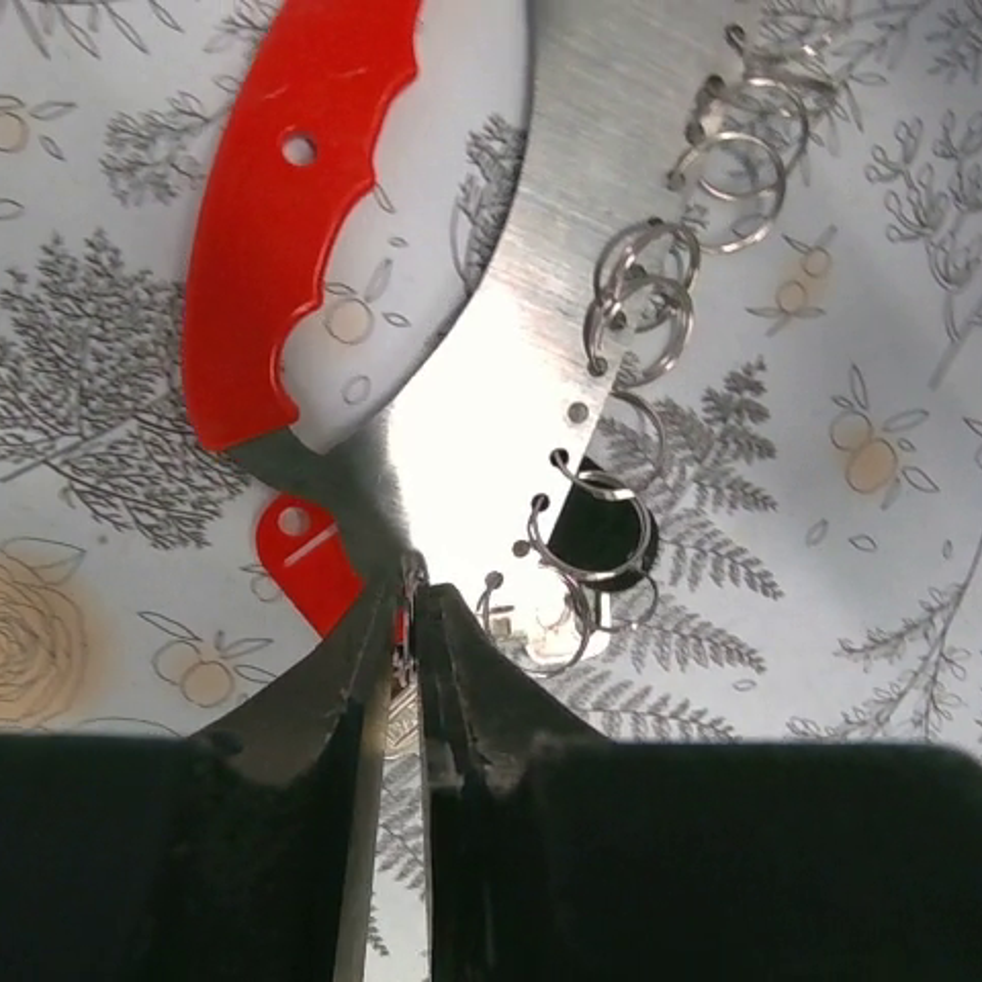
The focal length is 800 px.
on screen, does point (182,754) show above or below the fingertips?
Below
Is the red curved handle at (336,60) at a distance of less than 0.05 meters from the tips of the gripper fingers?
No
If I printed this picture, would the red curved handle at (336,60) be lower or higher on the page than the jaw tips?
Higher
